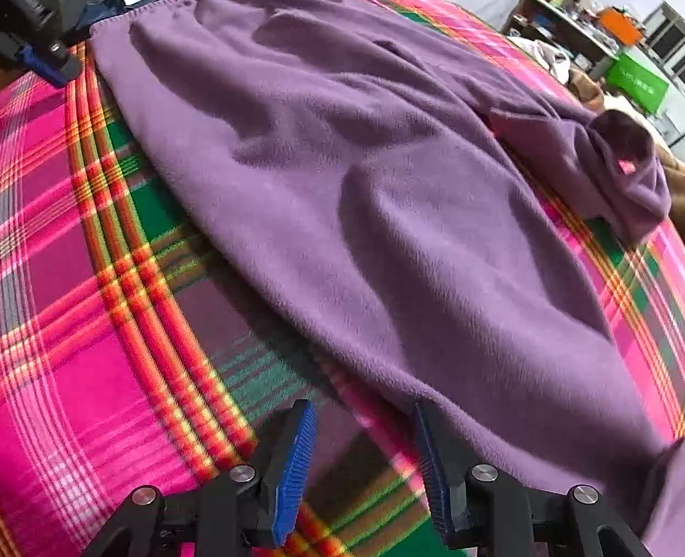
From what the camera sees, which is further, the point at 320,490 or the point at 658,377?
the point at 658,377

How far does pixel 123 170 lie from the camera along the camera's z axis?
0.545 ft

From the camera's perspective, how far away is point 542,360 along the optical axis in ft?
0.443

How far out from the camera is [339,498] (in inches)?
4.66

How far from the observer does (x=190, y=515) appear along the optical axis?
63mm

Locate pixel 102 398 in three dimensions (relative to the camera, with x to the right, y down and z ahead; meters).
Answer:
(-0.108, 0.049, 0.118)

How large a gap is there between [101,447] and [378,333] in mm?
136

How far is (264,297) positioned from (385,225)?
6.4 cm

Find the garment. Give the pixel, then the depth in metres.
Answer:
[380, 207], 0.163 metres

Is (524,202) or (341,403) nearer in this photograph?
(341,403)

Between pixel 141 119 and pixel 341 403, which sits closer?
pixel 341 403

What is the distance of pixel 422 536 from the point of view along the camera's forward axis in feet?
0.375

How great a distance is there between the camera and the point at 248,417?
128 millimetres

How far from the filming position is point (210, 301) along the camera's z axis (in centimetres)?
14.6

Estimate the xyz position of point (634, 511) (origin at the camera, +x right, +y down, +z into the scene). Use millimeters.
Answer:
(188, 144, 119)

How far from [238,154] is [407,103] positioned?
0.103 m

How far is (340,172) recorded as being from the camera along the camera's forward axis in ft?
0.585

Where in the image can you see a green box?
(638, 81)
